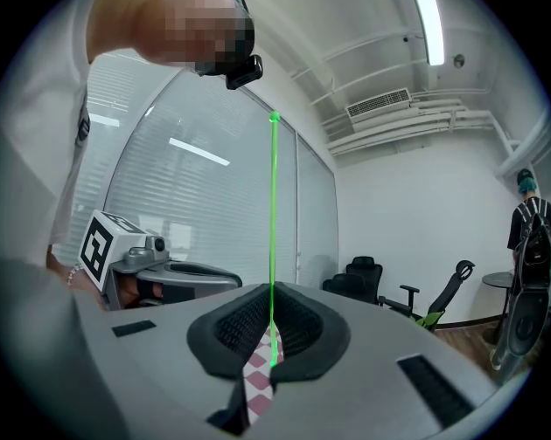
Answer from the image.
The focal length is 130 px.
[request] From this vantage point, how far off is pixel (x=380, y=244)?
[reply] ~154.1 cm
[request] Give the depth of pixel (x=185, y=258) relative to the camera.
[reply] ~45.3 cm
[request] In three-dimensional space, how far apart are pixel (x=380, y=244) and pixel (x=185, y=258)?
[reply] ~211.9 cm
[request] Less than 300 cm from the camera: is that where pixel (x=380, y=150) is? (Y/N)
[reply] Y
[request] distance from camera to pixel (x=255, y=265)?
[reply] ~70.2 cm
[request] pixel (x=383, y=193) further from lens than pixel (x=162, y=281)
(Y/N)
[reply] Y
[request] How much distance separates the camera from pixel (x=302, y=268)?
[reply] ~101.0 cm
